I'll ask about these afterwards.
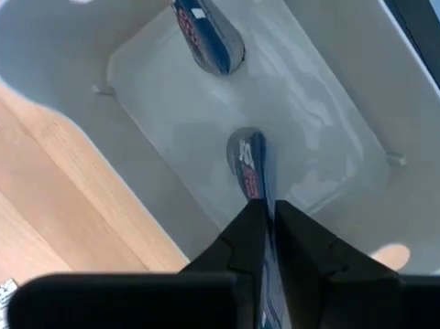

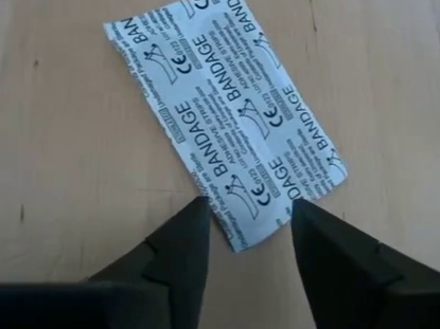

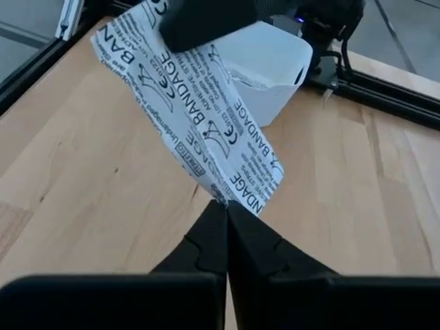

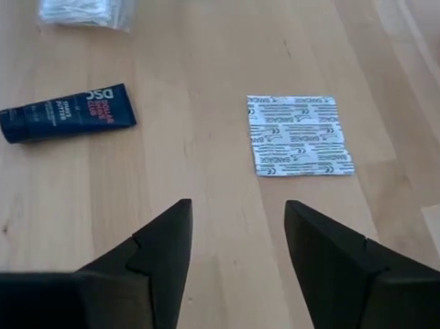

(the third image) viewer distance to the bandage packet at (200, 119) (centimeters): 10.5
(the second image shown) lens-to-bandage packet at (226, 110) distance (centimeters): 11.6
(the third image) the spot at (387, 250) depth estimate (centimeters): 35.5
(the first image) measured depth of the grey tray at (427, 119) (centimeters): 12.1
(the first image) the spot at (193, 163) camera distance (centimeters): 20.5
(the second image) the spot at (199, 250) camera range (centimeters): 8.3
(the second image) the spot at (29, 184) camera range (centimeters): 9.2
